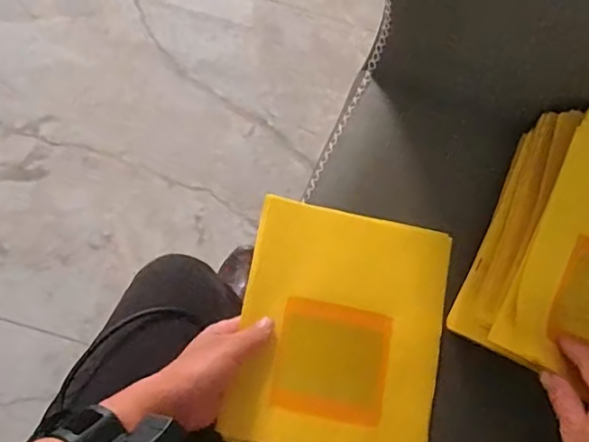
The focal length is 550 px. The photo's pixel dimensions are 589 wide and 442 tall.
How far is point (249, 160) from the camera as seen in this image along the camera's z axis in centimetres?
108.0

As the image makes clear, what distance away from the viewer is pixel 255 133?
1.10 m

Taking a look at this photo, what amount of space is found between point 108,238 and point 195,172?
0.20 meters

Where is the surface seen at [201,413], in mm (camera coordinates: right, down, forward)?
(-75, 158, 440)

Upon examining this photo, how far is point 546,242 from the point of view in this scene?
0.48 metres

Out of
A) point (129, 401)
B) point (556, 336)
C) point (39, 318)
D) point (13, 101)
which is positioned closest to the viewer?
point (129, 401)

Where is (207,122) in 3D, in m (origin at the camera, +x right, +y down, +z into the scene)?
(-0.167, -0.189, 1.102)

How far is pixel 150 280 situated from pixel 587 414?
38.6 centimetres

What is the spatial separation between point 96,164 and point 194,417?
2.413 feet

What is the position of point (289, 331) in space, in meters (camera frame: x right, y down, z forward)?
(-0.003, 0.102, 0.496)

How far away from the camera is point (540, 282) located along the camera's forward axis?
1.522ft

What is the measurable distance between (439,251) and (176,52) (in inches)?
31.73

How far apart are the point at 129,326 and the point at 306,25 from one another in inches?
34.11

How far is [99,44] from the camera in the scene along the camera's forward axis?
1.16 metres

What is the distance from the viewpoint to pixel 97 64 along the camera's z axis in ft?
3.77

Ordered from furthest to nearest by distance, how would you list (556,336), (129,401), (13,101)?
(13,101) > (556,336) > (129,401)

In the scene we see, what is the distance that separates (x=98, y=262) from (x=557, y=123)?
2.580 feet

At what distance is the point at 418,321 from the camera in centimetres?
51.6

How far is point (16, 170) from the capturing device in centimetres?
104.9

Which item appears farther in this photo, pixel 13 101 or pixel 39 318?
pixel 13 101

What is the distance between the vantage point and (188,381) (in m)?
0.42

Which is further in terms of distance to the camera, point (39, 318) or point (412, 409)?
point (39, 318)
